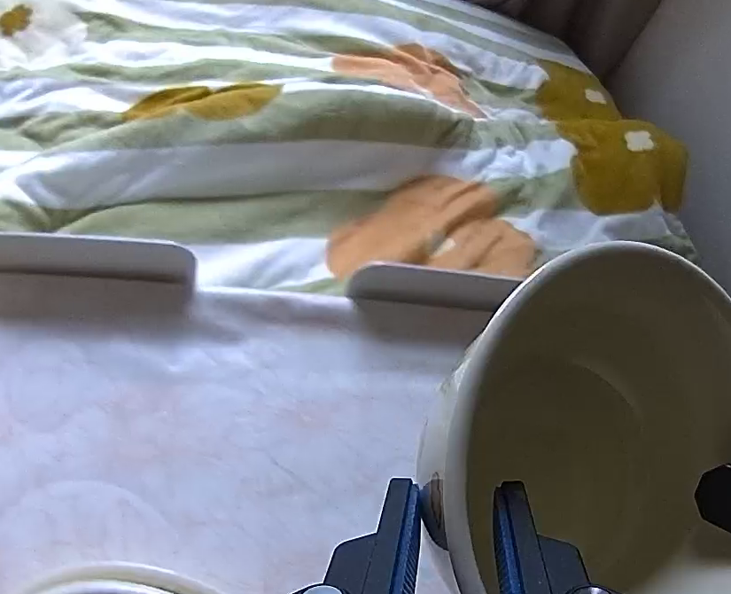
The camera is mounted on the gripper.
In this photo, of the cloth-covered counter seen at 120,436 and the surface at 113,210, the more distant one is the surface at 113,210.
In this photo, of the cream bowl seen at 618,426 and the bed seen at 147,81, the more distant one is the bed.
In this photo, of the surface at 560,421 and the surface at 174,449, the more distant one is the surface at 174,449.
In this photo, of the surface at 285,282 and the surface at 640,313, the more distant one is the surface at 285,282.
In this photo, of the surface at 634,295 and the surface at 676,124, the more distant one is the surface at 676,124.
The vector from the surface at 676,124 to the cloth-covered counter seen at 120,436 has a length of 120.8 cm.
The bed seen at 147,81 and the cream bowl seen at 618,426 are 77.7 cm apart.
